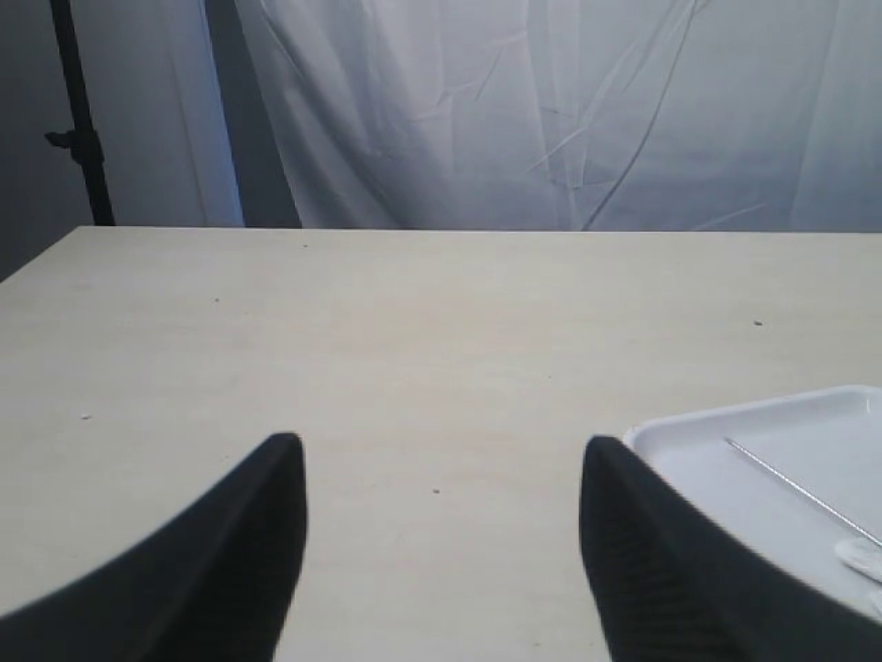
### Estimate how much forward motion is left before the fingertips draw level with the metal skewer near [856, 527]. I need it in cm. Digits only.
17.9

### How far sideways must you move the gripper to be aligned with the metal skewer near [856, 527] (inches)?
right: 8.1

